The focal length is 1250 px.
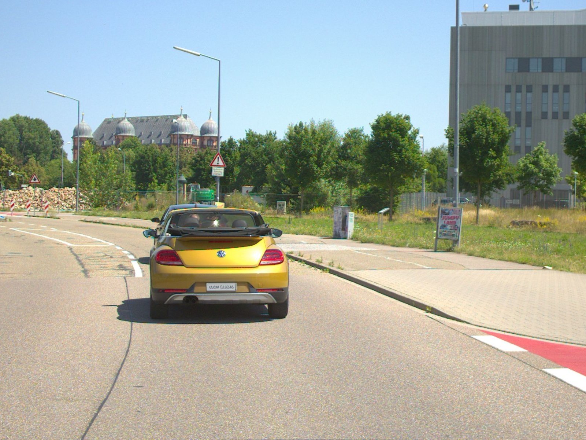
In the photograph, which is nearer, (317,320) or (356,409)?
(356,409)

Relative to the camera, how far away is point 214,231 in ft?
53.4

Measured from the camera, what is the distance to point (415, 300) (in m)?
18.9

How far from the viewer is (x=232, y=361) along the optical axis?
39.9 feet

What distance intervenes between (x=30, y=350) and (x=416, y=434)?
5.78 meters

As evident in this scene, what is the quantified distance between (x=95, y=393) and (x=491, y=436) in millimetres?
3538

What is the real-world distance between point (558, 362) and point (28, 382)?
16.6 feet

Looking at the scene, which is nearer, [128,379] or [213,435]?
[213,435]

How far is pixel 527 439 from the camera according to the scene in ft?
27.0

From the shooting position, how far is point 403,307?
18.3 m

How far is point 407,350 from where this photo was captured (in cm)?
1311

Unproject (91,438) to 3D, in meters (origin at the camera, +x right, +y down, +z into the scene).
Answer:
(-1.34, 1.44, 8.35)

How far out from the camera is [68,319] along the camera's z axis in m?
16.5

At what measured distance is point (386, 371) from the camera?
1156cm

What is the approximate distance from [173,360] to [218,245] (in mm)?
3337

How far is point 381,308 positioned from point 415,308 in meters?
0.49

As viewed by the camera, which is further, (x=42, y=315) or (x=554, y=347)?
(x=42, y=315)

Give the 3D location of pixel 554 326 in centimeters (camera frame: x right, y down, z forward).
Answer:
(320, 129, 1532)

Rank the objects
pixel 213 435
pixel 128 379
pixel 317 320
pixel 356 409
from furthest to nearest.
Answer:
pixel 317 320, pixel 128 379, pixel 356 409, pixel 213 435

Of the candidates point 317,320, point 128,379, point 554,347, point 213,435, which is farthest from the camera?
point 317,320

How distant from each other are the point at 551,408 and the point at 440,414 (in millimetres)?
983

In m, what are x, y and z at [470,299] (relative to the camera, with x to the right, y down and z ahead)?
(2.62, 1.17, 18.51)

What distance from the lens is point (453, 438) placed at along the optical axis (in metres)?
8.31
